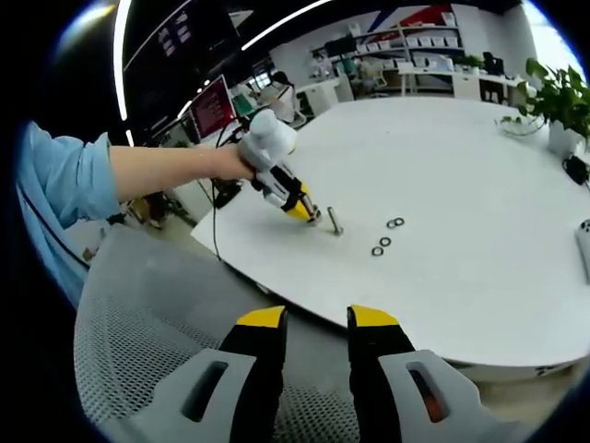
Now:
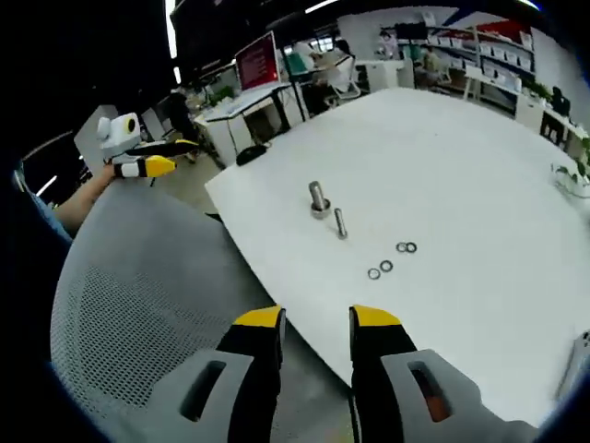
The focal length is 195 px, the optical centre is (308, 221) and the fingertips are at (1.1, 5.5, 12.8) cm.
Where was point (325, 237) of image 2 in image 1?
[324, 238]
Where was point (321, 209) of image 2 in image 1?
[313, 216]
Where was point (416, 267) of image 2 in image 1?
[409, 235]
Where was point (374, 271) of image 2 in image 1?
[376, 249]
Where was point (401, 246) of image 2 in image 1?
[391, 223]
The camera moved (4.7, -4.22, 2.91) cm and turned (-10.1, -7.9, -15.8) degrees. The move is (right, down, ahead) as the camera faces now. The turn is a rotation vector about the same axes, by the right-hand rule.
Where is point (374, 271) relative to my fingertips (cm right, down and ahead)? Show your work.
In image 1: (376, 249)
Lens distortion: small
Without the rotation = (376, 249) rotated by (10.1, 7.9, 15.8) degrees = (400, 237)
Shift in y = 237 - 271 = -34 px
Pixels from centre = 237 - 221 = 16 px
Depth = (focal length * move down - pixels from centre * move ahead) / shift = (195 * (-4.22) - 16 * 2.91) / (-34) = (-822.9 - 46.56) / (-34) = -869.46 / (-34) = 25.6 cm
Right of the camera: about 9.3 cm
Down from the camera: about 7.0 cm
From the fingertips = (right, down, depth) - fingertips = (9.3, 7.0, 25.6) - (1.1, 5.5, 12.8) = (8.2, 1.5, 12.8) cm
Is that point where the fingertips would close? no
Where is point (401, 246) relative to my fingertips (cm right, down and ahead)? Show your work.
In image 1: (391, 223)
Lens distortion: small
Without the rotation = (391, 223) rotated by (10.1, 7.9, 15.8) degrees = (426, 216)
Shift in y = 216 - 246 = -30 px
Pixels from centre = 216 - 221 = -5 px
Depth = (focal length * move down - pixels from centre * move ahead) / shift = (195 * (-4.22) - (-5) * 2.91) / (-30) = (-822.9 - (-14.55)) / (-30) = -808.35 / (-30) = 26.9 cm
Right of the camera: about 14.1 cm
Down from the camera: about 3.9 cm
From the fingertips = (right, down, depth) - fingertips = (14.1, 3.9, 26.9) - (1.1, 5.5, 12.8) = (13.0, -1.6, 14.1) cm
Is that point where the fingertips would close? no
